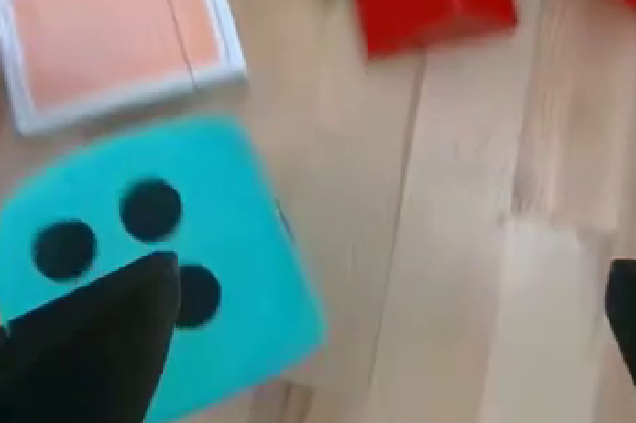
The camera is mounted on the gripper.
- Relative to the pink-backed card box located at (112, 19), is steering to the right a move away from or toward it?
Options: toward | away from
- away from
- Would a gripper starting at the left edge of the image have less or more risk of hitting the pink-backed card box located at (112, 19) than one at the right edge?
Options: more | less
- more
